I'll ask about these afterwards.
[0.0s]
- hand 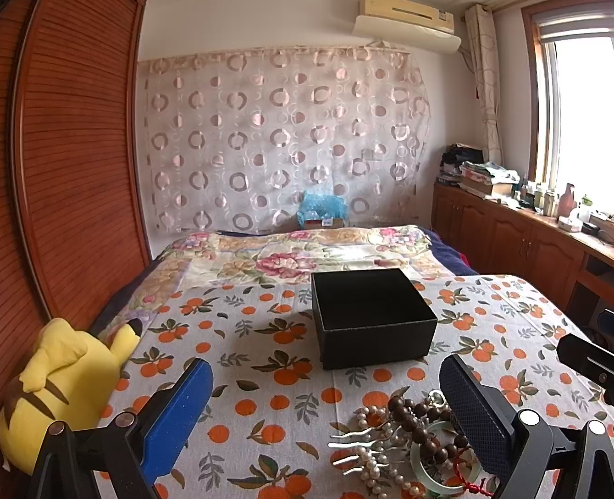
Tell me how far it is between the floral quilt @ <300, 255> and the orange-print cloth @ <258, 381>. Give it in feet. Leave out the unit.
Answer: 3.5
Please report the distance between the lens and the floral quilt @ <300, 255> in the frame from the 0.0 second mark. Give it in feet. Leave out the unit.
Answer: 4.4
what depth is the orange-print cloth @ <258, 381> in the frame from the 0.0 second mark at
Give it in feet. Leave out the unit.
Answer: 0.9
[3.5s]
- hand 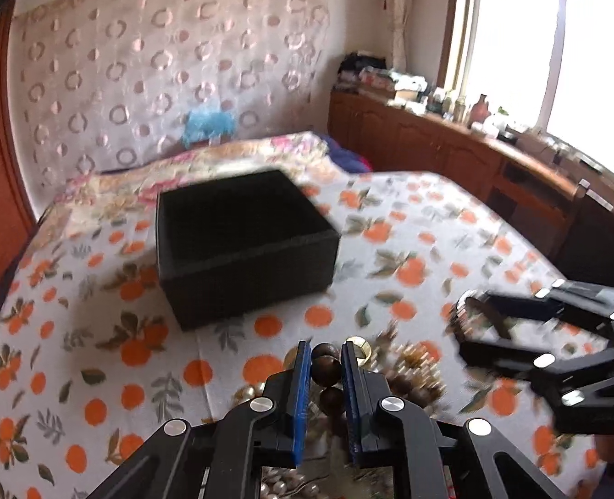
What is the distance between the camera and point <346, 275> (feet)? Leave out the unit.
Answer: 0.8
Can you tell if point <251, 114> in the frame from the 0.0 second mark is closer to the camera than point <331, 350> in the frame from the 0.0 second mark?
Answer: nope
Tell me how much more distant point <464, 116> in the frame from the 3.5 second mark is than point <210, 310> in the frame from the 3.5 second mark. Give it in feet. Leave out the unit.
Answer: 3.8
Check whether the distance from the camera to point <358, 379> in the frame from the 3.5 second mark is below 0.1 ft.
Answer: nope
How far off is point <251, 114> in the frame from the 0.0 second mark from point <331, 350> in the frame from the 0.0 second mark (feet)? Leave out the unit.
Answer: 6.6
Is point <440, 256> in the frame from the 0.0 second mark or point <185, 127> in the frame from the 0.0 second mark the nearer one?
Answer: point <440, 256> in the frame from the 0.0 second mark
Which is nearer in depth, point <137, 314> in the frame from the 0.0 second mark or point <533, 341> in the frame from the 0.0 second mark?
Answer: point <533, 341> in the frame from the 0.0 second mark
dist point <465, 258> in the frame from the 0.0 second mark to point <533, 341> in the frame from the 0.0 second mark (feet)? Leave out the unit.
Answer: 3.6
